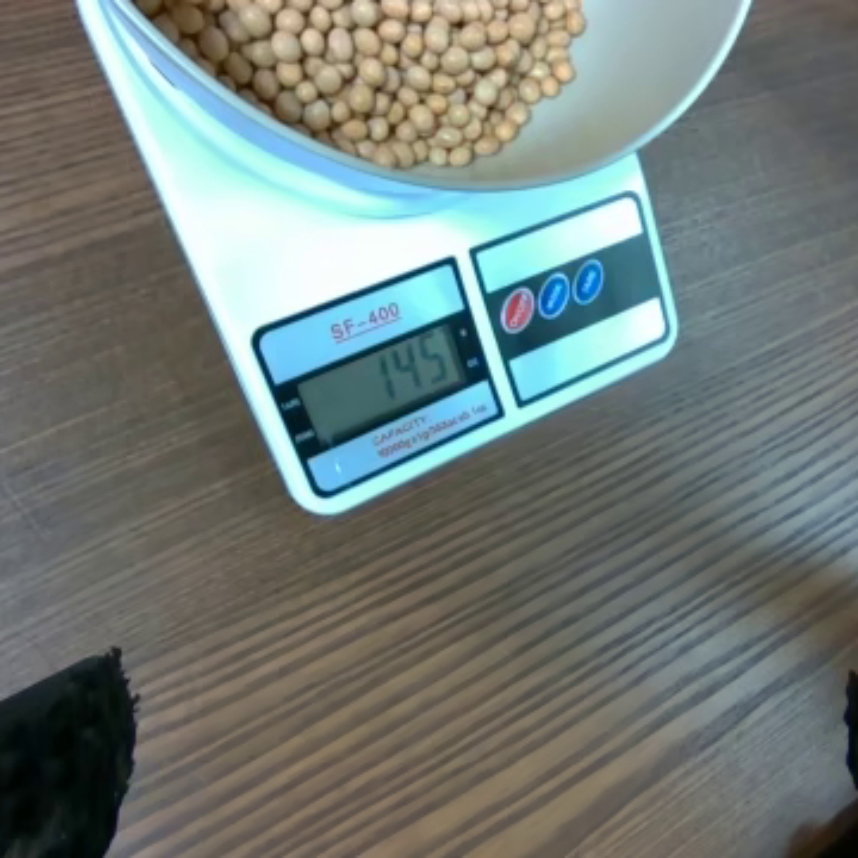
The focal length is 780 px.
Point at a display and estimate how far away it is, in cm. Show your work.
Pixel: (368, 392)
Opposite edges: (311, 415), (456, 356)
Size in pixels = √((456 − 311)² + (415 − 356)²) = 157 px
Real size ≈ 5.0 cm
Depth = focal length × real size ÷ size in pixels = 780 × 5.0 ÷ 157 = 24.8 cm
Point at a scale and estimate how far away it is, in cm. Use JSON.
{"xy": [430, 313], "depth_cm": 24.3}
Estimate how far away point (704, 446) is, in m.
0.316
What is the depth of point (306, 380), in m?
0.230
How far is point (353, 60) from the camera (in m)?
0.193
